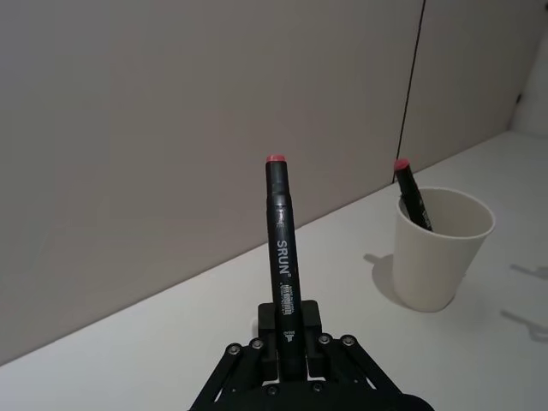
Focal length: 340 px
range the surface at (204, 343) to the pen at (279, 248):
207 millimeters
distance between the surface at (456, 44) and the surface at (354, 48):
231 millimeters
extra depth of the surface at (204, 343) over the pen at (279, 248):
156 millimeters
